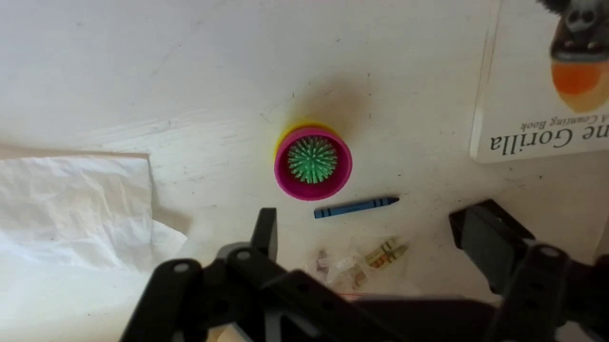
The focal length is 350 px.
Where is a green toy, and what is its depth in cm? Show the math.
Position in the image: (313, 160)
Endpoints: (287, 160), (337, 160)
Apparent span = 337 - 287 = 50 px
Real span ≈ 3.8 cm
Distance from the camera = focal length · real span / apparent span = 350 · 3.8 / 50 = 26.6 cm
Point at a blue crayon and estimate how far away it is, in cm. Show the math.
Position in the image: (357, 207)
Endpoints: (314, 214), (398, 198)
Apparent span = √((398 - 314)² + (214 - 198)²) = 86 px
Real span ≈ 8.6 cm
Distance from the camera = focal length · real span / apparent span = 350 · 8.6 / 86 = 35.0 cm
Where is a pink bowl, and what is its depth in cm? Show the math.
Position in the image: (309, 191)
Endpoints: (274, 162), (352, 162)
Apparent span = 352 - 274 = 78 px
Real span ≈ 5.8 cm
Distance from the camera = focal length · real span / apparent span = 350 · 5.8 / 78 = 26.0 cm
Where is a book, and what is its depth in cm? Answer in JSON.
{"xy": [538, 137], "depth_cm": 31.9}
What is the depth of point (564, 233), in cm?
39.4
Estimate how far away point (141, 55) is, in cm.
26.4
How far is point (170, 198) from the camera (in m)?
0.322
